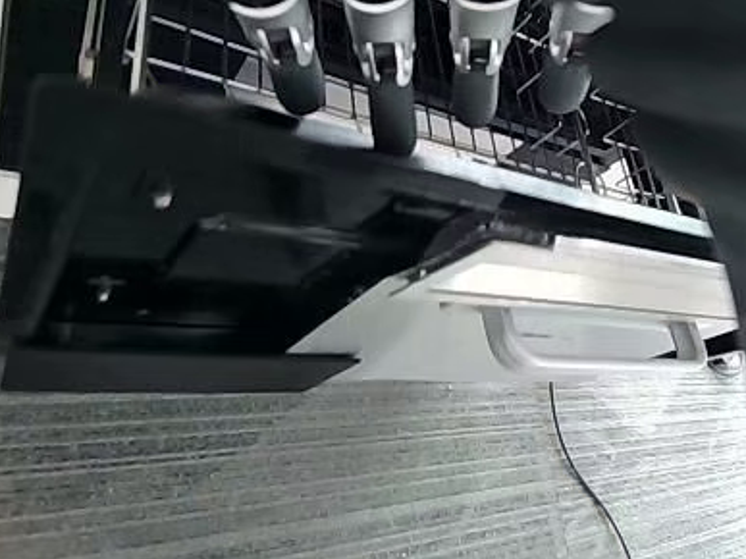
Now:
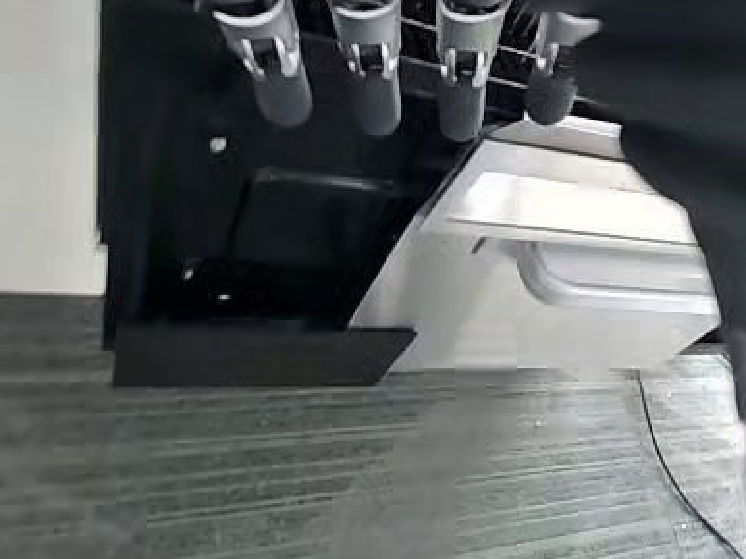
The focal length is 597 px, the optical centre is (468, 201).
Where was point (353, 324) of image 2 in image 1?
[292, 351]
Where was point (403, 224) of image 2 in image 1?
[369, 284]
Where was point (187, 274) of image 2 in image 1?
[103, 297]
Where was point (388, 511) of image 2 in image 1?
[291, 468]
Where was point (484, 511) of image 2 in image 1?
[386, 470]
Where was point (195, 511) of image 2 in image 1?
[86, 463]
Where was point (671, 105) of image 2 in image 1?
on the gripper
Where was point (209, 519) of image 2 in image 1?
[101, 471]
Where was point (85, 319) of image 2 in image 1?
out of view
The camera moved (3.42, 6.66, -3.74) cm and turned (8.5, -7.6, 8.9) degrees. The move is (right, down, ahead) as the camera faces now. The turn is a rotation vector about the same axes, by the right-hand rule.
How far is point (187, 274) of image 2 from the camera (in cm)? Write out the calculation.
Match in image 1: (103, 297)
Lens distortion: small
With the camera's turn undone = (103, 297) rotated by (-8.5, 7.6, -8.9) degrees = (217, 430)
Parallax in y = 430 - 274 = 156 px
Pixels from centre = 430 - 201 = 229 px
Depth = (focal length × move down - pixels from centre × move ahead) / parallax = (597 × 6.66 - 229 × (-3.74)) / 156 = (3976.02 - (-856.46)) / 156 = 4832.48 / 156 = 31.0 cm
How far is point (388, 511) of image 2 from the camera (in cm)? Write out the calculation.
Match in image 1: (291, 468)
Lens distortion: small
With the camera's turn undone = (291, 468) rotated by (-8.5, 7.6, -8.9) degrees = (415, 594)
Parallax in y = 594 - 511 = 83 px
Pixels from centre = 594 - 201 = 393 px
Depth = (focal length × move down - pixels from centre × move ahead) / parallax = (597 × 6.66 - 393 × (-3.74)) / 83 = (3976.02 - (-1469.82)) / 83 = 5445.84 / 83 = 65.6 cm
